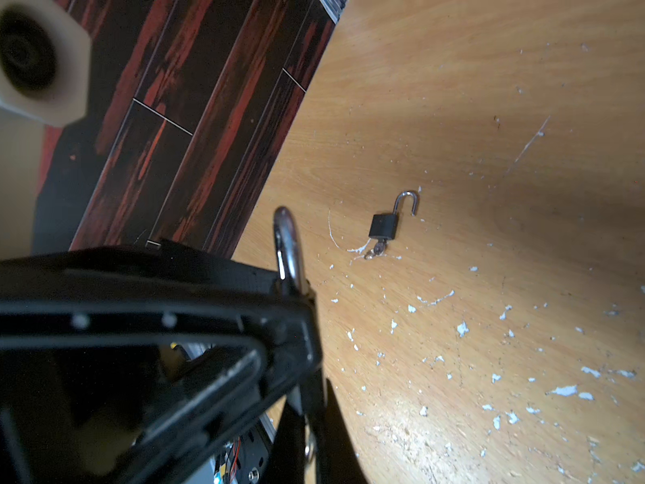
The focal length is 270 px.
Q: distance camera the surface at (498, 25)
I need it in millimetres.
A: Somewhere near 322 mm.
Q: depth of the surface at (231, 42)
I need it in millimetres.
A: The camera is 537 mm from the surface at (231, 42).
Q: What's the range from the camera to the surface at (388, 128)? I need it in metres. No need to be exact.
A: I'd estimate 0.39 m.
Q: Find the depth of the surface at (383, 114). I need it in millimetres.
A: I'd say 405 mm.
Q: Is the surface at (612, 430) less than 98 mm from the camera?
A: No.
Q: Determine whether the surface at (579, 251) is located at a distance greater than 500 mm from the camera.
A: No.
